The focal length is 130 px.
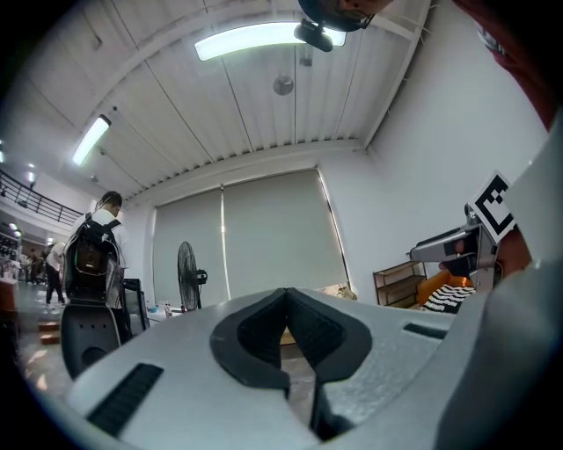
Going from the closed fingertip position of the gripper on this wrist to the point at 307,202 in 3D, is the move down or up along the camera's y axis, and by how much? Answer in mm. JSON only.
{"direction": "up", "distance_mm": 378}

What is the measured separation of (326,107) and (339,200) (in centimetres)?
137.4

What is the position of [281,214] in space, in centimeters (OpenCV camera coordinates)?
(-0.7, -12.5, 204.7)

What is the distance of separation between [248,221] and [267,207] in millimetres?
379

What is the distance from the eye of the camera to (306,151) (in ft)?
6.662

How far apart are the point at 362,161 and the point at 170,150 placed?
324.0 cm

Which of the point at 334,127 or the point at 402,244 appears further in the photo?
the point at 334,127

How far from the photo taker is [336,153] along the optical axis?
2.099 metres

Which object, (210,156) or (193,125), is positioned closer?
(193,125)

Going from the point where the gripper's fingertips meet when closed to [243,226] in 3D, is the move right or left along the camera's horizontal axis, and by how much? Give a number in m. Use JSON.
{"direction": "left", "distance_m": 0.609}

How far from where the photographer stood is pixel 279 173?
2247 millimetres

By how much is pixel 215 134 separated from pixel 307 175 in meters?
1.616

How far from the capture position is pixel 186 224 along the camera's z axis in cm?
212.9

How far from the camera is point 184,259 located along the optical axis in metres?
1.163

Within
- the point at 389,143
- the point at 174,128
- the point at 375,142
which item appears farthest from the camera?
the point at 375,142

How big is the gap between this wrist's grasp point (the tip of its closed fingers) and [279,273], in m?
1.814

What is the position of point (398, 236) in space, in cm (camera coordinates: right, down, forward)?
(177.0, 21.2, 161.2)

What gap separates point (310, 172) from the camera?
2.238 meters

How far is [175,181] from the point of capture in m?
2.098

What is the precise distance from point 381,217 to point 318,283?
1357 millimetres

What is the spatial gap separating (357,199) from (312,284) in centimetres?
140.1

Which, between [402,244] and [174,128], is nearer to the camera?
[174,128]

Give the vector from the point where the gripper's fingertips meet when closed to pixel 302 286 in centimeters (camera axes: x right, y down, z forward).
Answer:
(27.9, 83.9, 161.4)

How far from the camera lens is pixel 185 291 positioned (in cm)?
108.8

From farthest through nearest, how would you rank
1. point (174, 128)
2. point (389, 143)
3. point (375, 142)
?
point (375, 142) → point (389, 143) → point (174, 128)

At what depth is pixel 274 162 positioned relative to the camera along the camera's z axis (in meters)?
2.113

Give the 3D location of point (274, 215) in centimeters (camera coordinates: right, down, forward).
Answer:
(-11.6, -11.1, 205.0)
